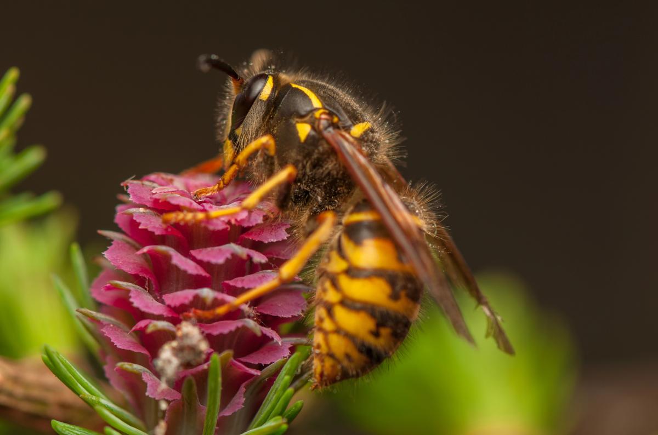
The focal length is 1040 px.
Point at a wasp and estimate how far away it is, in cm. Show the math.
Pixel: (336, 213)
Endpoints: (215, 56), (510, 353)
Size in pixels = √((510 - 215)² + (353 - 56)²) = 419 px
Physical size ≈ 2.1 cm
Distance = focal length × physical size / size in pixels = 1040 × 2.1 / 419 = 5.2 cm
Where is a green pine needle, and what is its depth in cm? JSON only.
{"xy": [72, 313], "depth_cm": 4.9}
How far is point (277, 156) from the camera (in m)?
0.055
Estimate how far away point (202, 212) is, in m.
0.047
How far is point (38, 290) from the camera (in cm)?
6.1
